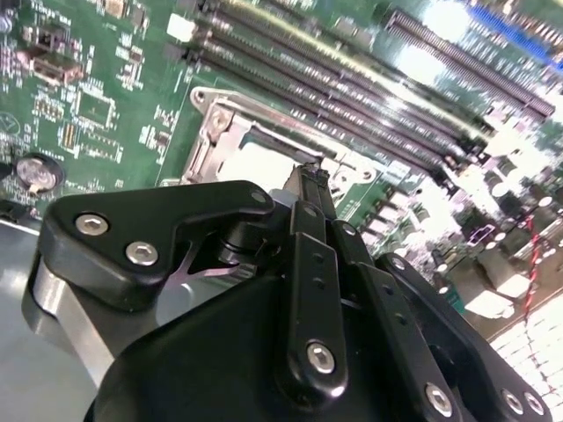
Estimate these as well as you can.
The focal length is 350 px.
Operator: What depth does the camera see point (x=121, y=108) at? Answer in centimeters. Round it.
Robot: Point (x=121, y=108) sits about 17 centimeters away.
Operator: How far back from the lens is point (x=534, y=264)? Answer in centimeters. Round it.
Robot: The camera is 20 centimeters from point (x=534, y=264).
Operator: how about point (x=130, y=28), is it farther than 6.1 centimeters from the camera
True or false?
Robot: True
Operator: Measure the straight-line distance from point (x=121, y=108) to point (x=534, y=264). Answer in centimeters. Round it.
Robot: Close to 24 centimeters.
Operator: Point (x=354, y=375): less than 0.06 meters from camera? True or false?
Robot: False
